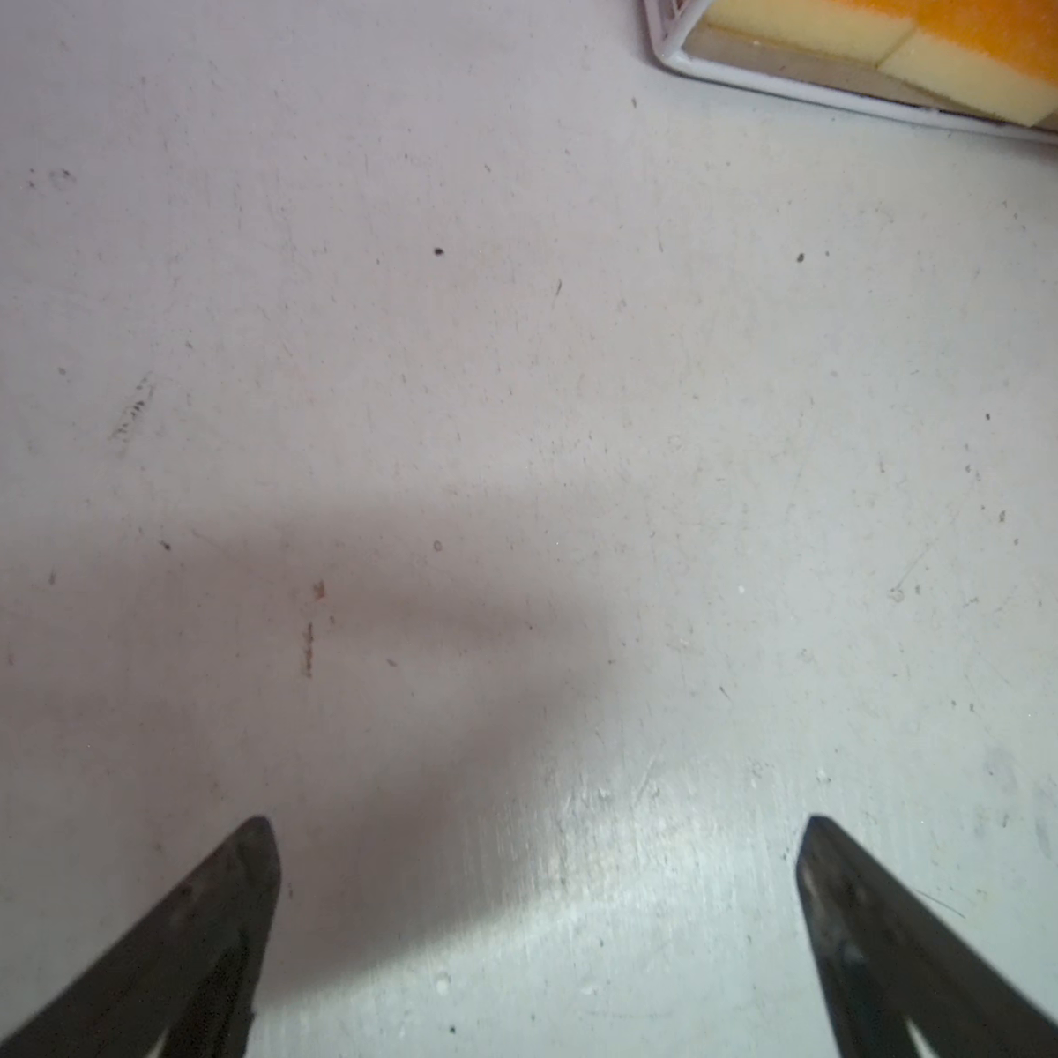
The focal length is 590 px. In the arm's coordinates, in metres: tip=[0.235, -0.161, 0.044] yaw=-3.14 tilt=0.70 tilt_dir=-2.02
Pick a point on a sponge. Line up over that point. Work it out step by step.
Sponge: pixel (833, 34)
Where the gripper would land: (471, 798)
Offset right in the image ≈ 0.089 m
Offset up in the image ≈ 0.181 m
Image right, in the arm's axes = (cos(yaw), sin(yaw)) = (cos(-3.14), sin(-3.14)) = (-1.000, -0.002)
Image up, in the arm's axes = (-sin(yaw), cos(yaw)) = (0.002, -1.000)
Move = offset right · image right + offset up · image up = 0.089 · (-1.000, -0.002) + 0.181 · (0.002, -1.000) = (-0.089, -0.181) m
Target = tip + move = (0.235, -0.161) + (-0.089, -0.181) = (0.146, -0.342) m
Distance to move = √((-0.089)² + (-0.181)²) = 0.202 m
Lined up to begin with (within 0.02 m)? 0.202 ≥ 0.02, so no
